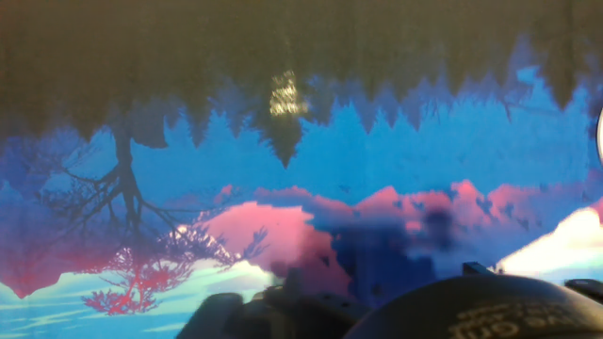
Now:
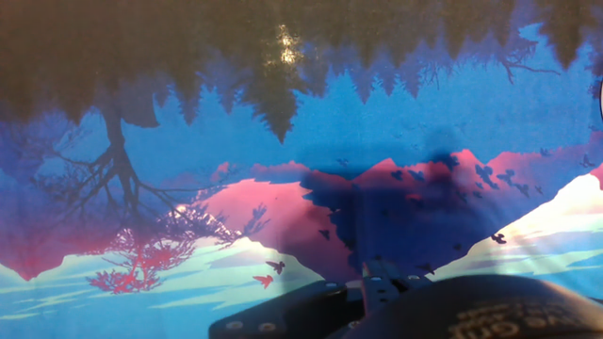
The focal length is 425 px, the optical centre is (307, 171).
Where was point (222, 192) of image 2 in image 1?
[224, 214]
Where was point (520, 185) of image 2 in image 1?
[520, 218]
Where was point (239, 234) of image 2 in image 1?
[239, 257]
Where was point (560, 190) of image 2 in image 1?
[559, 225]
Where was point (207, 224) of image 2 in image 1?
[207, 246]
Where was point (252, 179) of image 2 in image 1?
[255, 202]
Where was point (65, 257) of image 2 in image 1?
[62, 275]
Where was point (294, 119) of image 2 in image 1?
[299, 145]
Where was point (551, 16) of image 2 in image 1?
[546, 59]
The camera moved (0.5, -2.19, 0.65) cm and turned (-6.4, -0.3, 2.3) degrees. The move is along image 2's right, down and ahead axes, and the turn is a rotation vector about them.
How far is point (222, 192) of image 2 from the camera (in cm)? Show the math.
In image 1: (224, 214)
Lens distortion: small
Corrected for the turn = (224, 214) rotated by (6.4, 0.3, -2.3) degrees = (228, 170)
Disparity in y = 170 - 192 = -22 px
Pixels from centre = 170 - 171 = -1 px
Depth = (focal length × move down - pixels from centre × move ahead) / disparity = (425 × (-2.19) - (-1) × 0.65) / (-22) = (-930.75 - (-0.65)) / (-22) = -930.1 / (-22) = 42.3 cm
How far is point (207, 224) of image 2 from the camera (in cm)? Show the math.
In image 1: (207, 246)
Lens distortion: small
Corrected for the turn = (207, 246) rotated by (6.4, 0.3, -2.3) degrees = (213, 202)
Disparity in y = 202 - 224 = -22 px
Pixels from centre = 202 - 171 = 31 px
Depth = (focal length × move down - pixels from centre × move ahead) / disparity = (425 × (-2.19) - 31 × 0.65) / (-22) = (-930.75 - 20.15) / (-22) = -950.9 / (-22) = 43.2 cm
